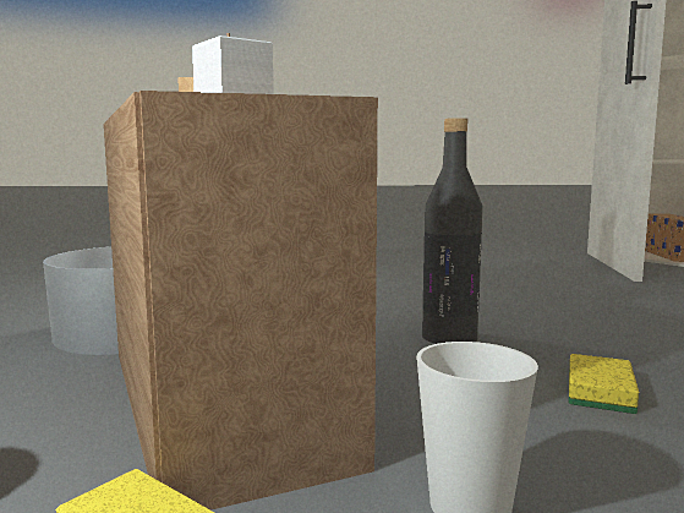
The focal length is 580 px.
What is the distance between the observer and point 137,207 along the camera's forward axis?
389 millimetres

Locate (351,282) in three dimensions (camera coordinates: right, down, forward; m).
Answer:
(0.007, 0.019, 0.442)

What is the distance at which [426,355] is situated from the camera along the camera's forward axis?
1.426ft

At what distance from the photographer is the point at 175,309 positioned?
38.7 centimetres

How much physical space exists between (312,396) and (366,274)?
0.10m

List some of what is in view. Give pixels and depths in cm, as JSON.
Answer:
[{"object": "sponge", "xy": [602, 383], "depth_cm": 60.6}, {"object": "bottle", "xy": [452, 246], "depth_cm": 77.2}, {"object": "cup", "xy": [474, 429], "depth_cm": 38.5}]

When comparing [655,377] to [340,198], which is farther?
[655,377]

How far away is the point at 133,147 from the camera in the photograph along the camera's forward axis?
38.4cm

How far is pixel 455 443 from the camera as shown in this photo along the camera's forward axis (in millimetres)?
393

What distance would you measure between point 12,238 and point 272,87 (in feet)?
5.64

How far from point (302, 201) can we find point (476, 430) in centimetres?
19.3

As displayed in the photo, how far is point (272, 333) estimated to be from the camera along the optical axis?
42.0cm

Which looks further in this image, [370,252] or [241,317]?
[370,252]

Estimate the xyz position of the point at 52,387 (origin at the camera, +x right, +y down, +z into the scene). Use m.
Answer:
(-0.328, 0.148, 0.636)

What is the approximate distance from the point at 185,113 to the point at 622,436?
473mm

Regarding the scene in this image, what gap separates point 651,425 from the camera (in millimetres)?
571

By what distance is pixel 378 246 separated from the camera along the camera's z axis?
1.64 meters
